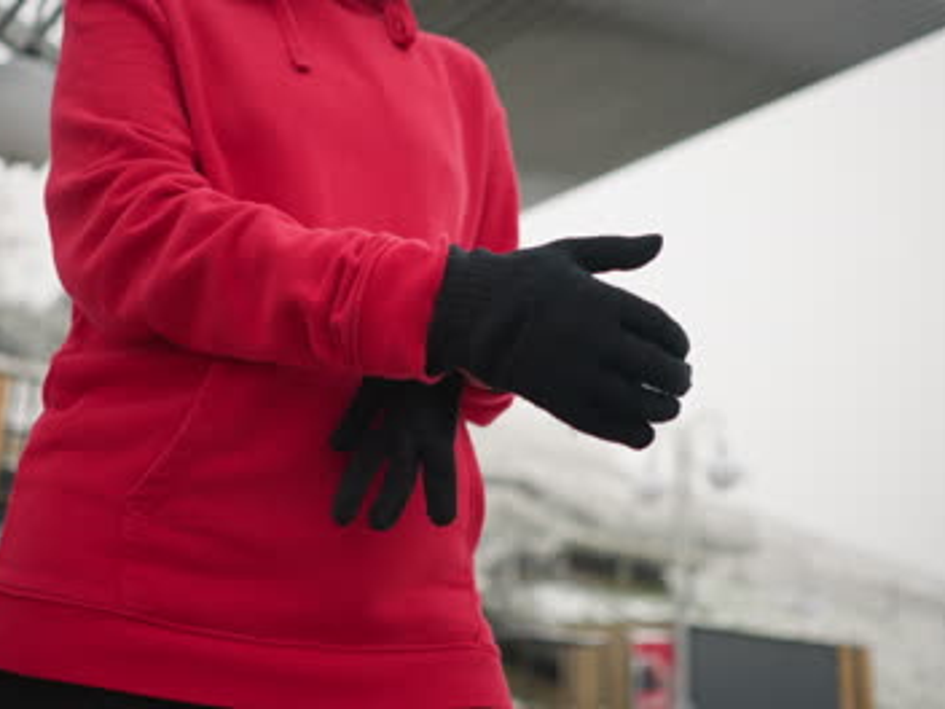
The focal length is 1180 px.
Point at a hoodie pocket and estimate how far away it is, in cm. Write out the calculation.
Pixel: (285, 533)
Edge pixels: (148, 468), (481, 619)
Size in pixels = √((481 - 148)² + (619 - 468)²) = 366 px
Real size ≈ 31.2 cm
Depth = focal length · real size / size in pixels = 1180 · 31.2 / 366 = 100.6 cm
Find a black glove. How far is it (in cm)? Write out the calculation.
Pixel: (565, 334)
Edge pixels: (441, 286), (688, 385)
Size in pixels = √((688 - 441)² + (385 - 286)²) = 266 px
Real size ≈ 19.2 cm
Depth = focal length · real size / size in pixels = 1180 · 19.2 / 266 = 85.2 cm
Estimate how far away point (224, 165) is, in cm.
111.2
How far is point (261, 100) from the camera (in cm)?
113.7
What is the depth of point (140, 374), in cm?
104.5
